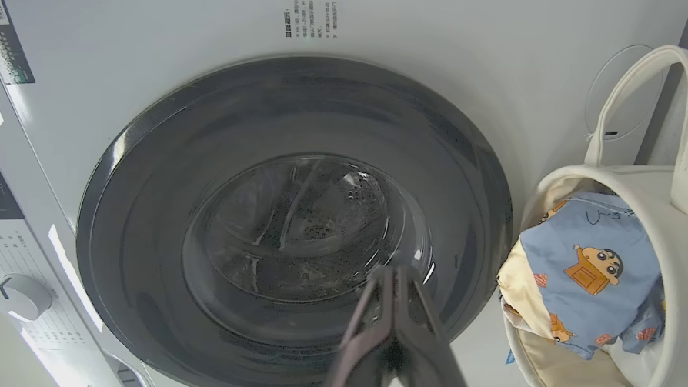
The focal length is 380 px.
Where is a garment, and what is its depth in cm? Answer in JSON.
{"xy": [587, 252], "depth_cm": 39.2}
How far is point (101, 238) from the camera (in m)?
0.362
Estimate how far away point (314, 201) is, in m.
0.474
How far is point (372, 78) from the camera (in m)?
0.331
